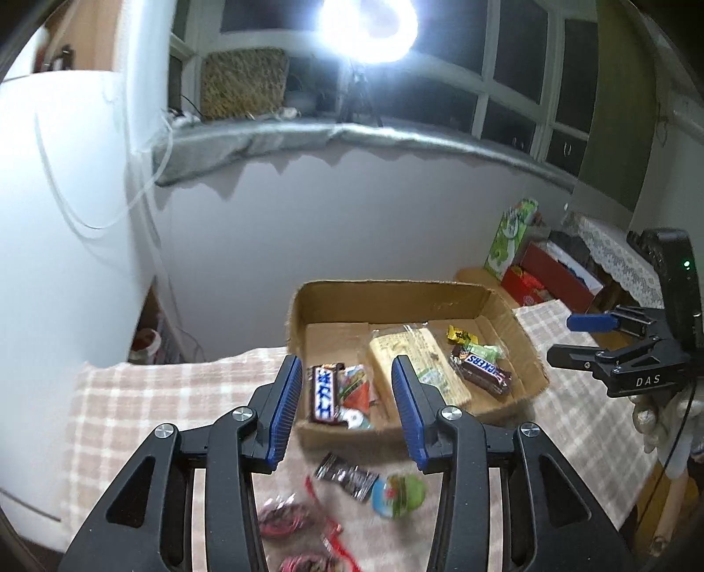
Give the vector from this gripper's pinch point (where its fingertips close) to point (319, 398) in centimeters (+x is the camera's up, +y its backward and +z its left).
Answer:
(-6.0, -9.8, 2.4)

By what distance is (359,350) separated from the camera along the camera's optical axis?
0.305m

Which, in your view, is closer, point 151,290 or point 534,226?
point 151,290

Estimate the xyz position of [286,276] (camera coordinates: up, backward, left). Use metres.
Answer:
(0.045, -0.724, 0.163)

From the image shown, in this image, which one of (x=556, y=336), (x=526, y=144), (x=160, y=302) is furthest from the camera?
(x=526, y=144)

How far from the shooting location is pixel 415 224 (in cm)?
74.6

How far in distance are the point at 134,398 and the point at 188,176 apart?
46.3cm

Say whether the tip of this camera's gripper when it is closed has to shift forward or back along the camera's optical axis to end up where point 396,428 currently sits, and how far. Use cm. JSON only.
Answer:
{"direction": "forward", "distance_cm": 5.0}

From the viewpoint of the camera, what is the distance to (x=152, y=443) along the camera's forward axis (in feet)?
0.180

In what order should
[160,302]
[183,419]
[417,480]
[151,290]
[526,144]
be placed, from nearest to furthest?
1. [417,480]
2. [183,419]
3. [151,290]
4. [160,302]
5. [526,144]

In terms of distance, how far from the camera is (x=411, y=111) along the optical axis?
119.1 centimetres

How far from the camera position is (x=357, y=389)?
0.775 feet

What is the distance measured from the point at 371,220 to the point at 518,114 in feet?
5.514

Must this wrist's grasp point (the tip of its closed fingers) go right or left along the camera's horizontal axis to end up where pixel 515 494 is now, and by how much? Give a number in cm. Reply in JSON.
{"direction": "right", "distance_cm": 4.7}

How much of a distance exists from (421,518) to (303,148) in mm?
645

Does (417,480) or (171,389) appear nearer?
(417,480)

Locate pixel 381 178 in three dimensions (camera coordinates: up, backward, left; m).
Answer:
(0.283, -0.627, -0.086)

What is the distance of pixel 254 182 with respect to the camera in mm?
542

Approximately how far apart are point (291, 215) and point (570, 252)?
1.037m

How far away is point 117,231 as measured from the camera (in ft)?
1.247

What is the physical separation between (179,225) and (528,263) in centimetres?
106.9

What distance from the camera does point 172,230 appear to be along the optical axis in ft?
1.762

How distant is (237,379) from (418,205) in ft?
2.099

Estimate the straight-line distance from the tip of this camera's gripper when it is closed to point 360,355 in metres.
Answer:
0.174

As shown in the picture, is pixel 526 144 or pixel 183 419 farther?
pixel 526 144

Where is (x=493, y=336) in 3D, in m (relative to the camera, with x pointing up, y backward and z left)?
(-0.058, -0.321, -0.195)

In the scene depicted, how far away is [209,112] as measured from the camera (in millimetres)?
838
